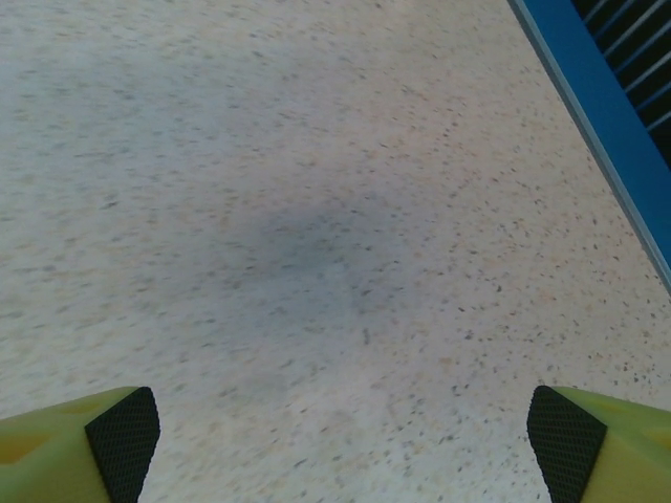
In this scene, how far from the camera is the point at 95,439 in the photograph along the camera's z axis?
2.80 inches

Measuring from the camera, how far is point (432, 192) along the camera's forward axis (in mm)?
255

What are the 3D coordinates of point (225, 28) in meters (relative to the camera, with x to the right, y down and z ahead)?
(-0.073, -0.149, 0.267)

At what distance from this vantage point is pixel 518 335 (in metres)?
0.234

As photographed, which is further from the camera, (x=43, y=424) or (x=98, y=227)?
(x=98, y=227)

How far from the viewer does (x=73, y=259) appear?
7.99 inches

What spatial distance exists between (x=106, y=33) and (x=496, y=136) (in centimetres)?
25.8

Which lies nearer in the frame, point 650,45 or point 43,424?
point 43,424

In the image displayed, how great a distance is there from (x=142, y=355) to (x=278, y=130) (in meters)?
0.147

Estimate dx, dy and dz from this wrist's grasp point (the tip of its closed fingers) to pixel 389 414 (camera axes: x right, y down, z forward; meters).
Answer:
(0.025, 0.046, 0.114)

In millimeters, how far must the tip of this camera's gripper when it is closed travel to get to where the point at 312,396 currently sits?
116

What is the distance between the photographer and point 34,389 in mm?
182

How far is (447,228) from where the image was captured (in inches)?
9.79

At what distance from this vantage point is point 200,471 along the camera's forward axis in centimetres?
18.4

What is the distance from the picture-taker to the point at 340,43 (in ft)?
0.921

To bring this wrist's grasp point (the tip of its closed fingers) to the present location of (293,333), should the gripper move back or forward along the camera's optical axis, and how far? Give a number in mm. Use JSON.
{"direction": "forward", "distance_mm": 118}

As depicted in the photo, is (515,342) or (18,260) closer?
(18,260)

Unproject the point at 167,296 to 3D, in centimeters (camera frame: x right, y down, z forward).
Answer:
(-8.5, 2.0, 20.6)

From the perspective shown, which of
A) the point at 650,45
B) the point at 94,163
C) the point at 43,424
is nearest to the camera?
the point at 43,424

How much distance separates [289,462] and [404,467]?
56mm

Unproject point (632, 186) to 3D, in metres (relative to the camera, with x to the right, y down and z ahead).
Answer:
(0.214, -0.051, 0.294)

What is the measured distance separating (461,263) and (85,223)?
20.7cm

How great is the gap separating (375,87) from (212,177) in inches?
4.95

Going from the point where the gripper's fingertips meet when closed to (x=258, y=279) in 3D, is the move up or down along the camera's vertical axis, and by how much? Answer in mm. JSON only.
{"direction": "up", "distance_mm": 22}

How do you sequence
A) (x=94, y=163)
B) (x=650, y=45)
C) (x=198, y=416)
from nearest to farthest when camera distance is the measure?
(x=198, y=416)
(x=94, y=163)
(x=650, y=45)

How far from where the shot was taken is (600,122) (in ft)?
1.018

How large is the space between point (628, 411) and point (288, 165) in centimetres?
20.4
